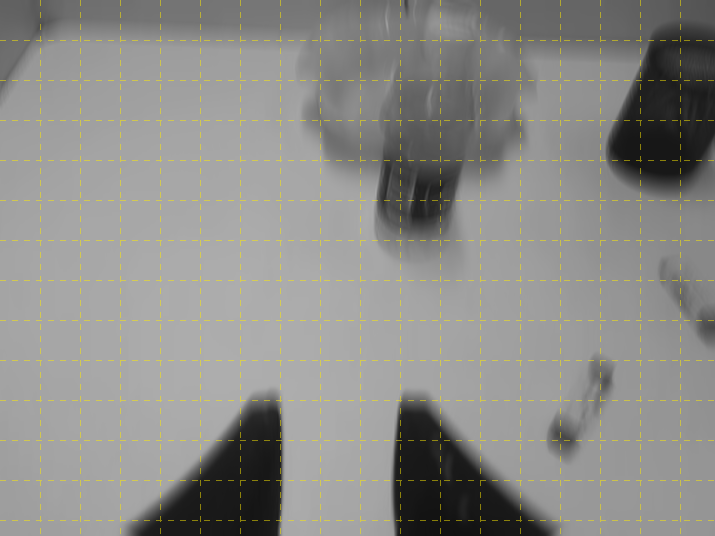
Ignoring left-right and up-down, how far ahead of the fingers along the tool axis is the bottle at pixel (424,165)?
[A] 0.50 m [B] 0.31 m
[B]
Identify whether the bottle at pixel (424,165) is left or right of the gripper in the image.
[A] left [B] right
[B]
